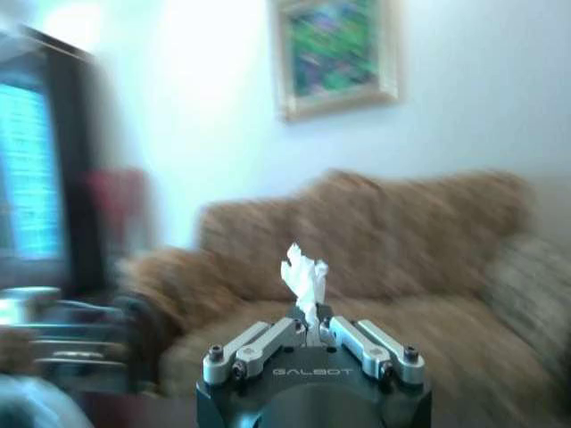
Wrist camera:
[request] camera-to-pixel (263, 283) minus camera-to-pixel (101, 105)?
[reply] -0.75 metres
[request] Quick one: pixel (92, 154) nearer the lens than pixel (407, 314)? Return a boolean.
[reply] false
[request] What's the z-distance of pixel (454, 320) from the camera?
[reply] 1.35 metres
